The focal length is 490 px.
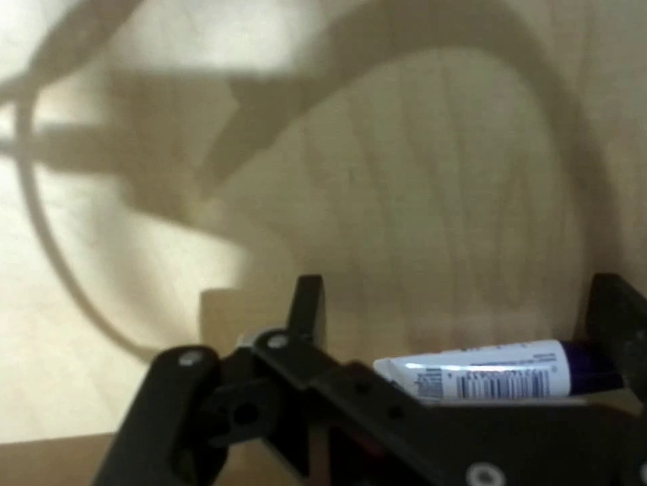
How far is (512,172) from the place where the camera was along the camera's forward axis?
0.470 feet

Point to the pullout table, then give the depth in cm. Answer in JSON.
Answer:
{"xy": [404, 202], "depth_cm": 15.1}

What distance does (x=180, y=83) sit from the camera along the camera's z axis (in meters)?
0.14

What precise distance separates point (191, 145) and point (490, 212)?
0.304ft

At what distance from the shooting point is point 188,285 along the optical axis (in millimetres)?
171

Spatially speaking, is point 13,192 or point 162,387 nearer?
point 162,387

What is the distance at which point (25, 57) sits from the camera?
144mm

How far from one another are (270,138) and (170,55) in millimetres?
34

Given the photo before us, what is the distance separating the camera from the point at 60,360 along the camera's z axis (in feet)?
0.63

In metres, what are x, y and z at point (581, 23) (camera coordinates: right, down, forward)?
(0.068, -0.058, 0.125)

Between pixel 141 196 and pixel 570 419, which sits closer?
pixel 570 419

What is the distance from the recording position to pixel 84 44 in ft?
0.46

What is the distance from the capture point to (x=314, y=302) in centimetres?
13.6

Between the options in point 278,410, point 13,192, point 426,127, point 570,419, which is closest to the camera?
point 570,419

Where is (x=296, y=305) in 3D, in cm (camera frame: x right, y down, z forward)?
(-0.7, 1.7, 13.5)

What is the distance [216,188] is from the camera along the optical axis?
15.5 cm

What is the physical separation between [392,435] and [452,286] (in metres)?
0.09

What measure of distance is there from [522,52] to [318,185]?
0.07 m
